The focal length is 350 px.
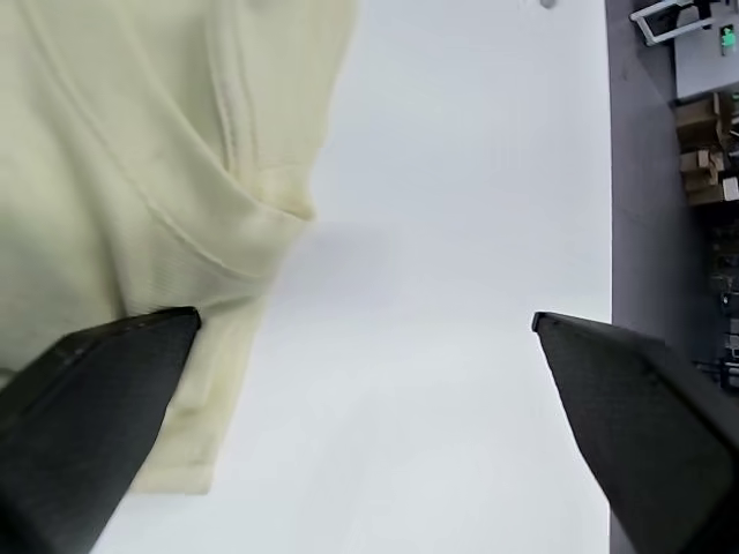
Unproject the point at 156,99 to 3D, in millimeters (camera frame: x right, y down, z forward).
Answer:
(-51, -48, 85)

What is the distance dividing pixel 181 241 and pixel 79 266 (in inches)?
0.90

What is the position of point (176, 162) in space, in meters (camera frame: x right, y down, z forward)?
(-0.048, -0.034, 0.087)

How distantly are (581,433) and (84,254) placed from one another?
12.1 cm

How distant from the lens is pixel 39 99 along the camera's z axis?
0.074 meters

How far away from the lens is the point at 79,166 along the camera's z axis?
80 mm

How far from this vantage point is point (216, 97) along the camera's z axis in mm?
91

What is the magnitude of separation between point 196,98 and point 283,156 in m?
0.026

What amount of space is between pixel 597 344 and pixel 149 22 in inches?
4.91

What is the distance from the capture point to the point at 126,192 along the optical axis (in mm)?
83

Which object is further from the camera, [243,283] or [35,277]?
[243,283]

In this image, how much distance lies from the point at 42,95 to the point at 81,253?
1.35 inches

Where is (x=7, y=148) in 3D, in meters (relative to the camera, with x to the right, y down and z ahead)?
(-0.076, -0.031, 0.072)

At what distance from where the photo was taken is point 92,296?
0.081 meters

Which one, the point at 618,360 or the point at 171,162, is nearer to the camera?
the point at 618,360

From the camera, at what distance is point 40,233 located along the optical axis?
0.075 meters

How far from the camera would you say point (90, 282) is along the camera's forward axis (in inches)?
3.19

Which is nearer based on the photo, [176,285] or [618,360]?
[618,360]

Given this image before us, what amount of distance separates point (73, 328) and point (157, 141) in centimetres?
4.8

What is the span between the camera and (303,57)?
109 millimetres

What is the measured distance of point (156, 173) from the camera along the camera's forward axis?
85 mm
